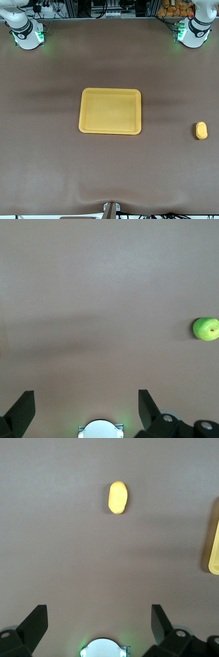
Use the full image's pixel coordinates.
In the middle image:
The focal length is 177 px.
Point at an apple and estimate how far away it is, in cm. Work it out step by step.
Location: (207, 328)
Edge pixels: (207, 317), (207, 341)
Apparent size = 341 - 317 = 24 px
Physical size ≈ 7.9 cm
Distance = focal length * physical size / apparent size = 177 * 7.9 / 24 = 58.3 cm
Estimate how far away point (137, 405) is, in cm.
70.7
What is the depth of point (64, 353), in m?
0.659
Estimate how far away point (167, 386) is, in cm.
68.5
